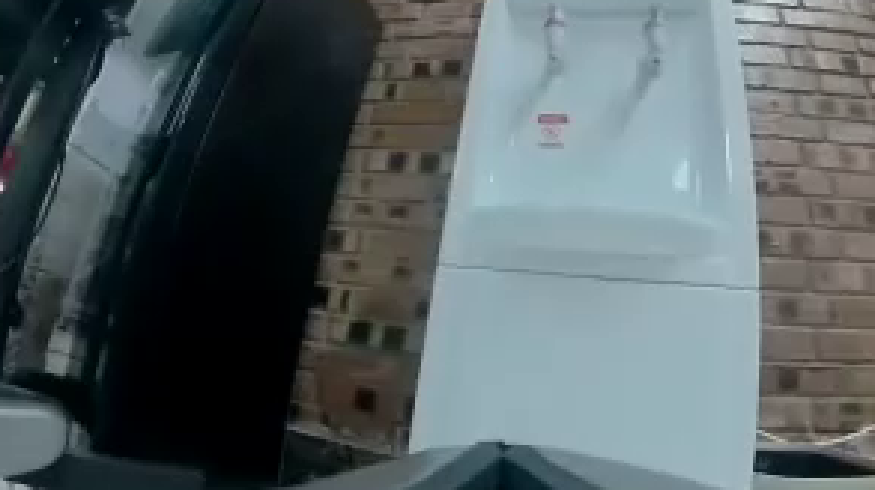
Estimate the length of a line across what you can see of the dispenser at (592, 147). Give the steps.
True size ≈ 28.5 cm
Edges: (461, 130), (751, 169)
Apparent size = √((751 - 461)² + (169 - 130)²) = 293 px
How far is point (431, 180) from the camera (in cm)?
88.0
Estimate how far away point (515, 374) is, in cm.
37.3
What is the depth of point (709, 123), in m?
0.420
